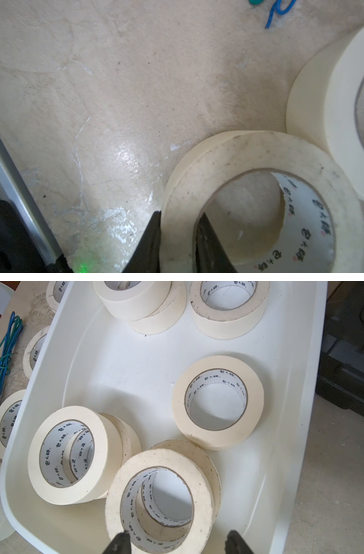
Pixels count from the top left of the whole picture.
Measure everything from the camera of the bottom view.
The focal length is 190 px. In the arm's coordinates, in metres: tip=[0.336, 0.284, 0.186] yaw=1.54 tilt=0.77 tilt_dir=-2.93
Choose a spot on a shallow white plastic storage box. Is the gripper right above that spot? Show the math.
Shallow white plastic storage box: at (133, 373)
Going straight down, the gripper lands at: (199, 517)
Gap right in the picture ≈ -0.114 m
Gap up in the picture ≈ 0.203 m
Picture right, in the arm's axes = (cos(yaw), sin(yaw)) = (cos(1.54), sin(1.54)) = (0.031, 1.000)
Picture up, in the arm's axes = (-sin(yaw), cos(yaw)) = (-1.000, 0.031)
Move = gap right × picture right + gap up × picture up = -0.114 × (0.031, 1.000) + 0.203 × (-1.000, 0.031) = (-0.207, -0.108) m
Target = tip + move = (0.336, 0.284) + (-0.207, -0.108) = (0.129, 0.176) m
Distance to move = √((-0.207)² + (-0.108)²) = 0.233 m
Lined up (within 0.02 m)? 0.233 ≥ 0.02, so no
